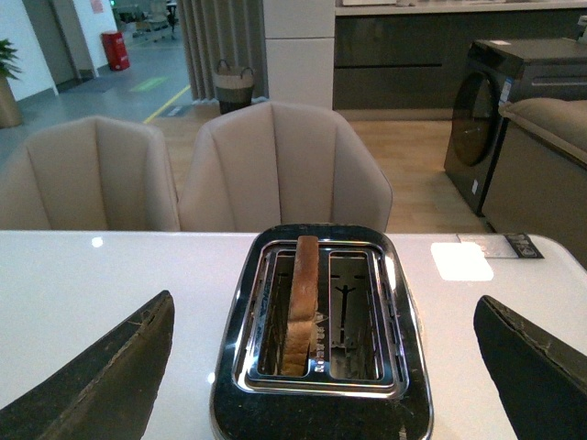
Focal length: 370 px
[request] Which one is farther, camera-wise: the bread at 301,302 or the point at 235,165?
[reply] the point at 235,165
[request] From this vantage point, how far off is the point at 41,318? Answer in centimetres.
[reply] approximately 55.3 cm
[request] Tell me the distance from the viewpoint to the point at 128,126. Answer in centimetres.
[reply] approximately 82.4 cm
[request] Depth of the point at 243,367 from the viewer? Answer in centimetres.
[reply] approximately 25.6 cm
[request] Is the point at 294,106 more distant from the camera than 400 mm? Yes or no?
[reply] yes
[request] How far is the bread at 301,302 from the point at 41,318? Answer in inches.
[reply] approximately 19.3 in
